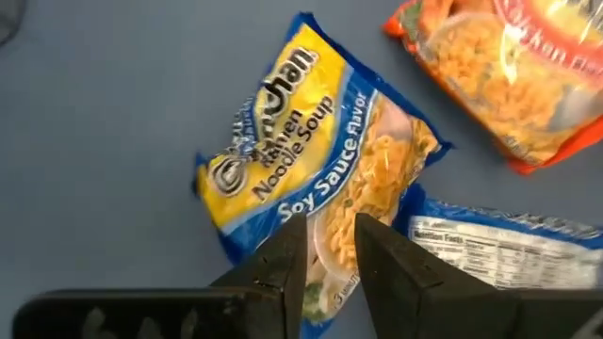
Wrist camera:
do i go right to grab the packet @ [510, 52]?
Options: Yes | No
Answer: Yes
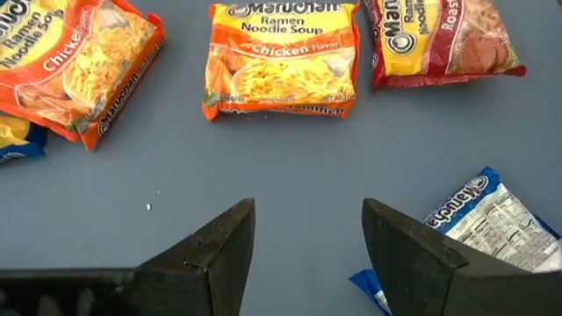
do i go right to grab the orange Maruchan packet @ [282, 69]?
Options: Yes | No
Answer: No
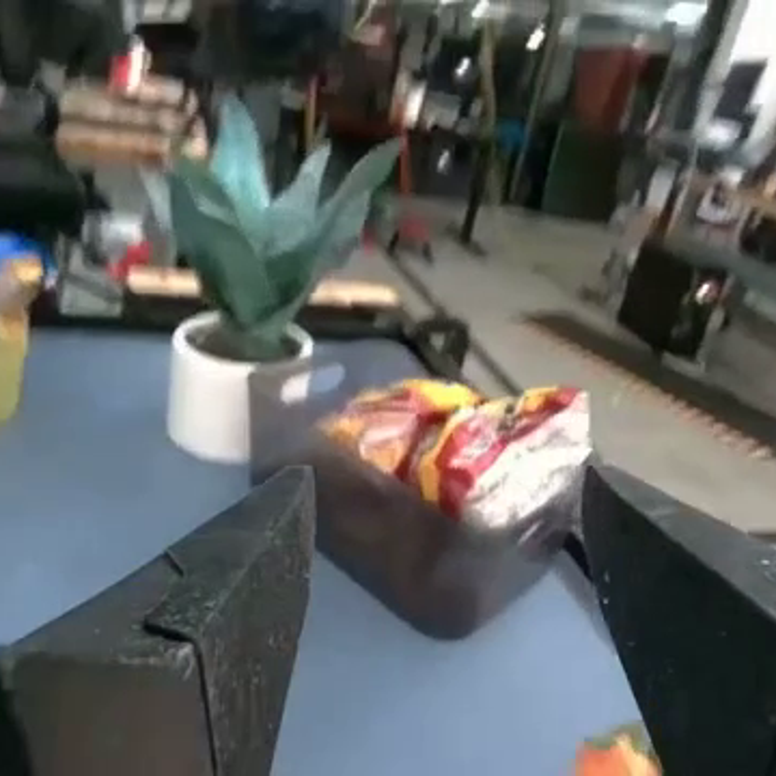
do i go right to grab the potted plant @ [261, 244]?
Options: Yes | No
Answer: No
